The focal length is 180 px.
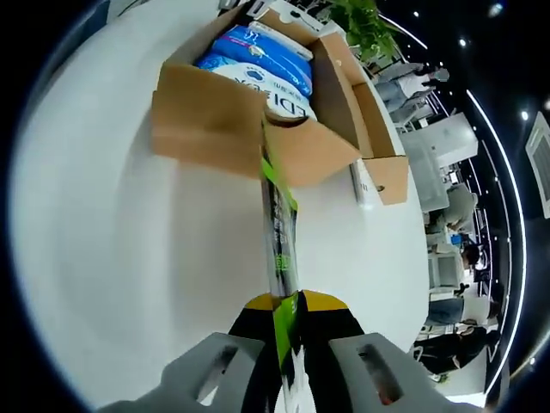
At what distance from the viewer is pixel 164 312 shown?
0.357 ft

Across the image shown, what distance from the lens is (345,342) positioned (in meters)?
0.054

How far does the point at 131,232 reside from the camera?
0.107 meters

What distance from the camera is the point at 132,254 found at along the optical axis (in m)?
0.104

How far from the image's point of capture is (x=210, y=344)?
0.051 meters

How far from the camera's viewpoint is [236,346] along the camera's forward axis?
2.08 inches
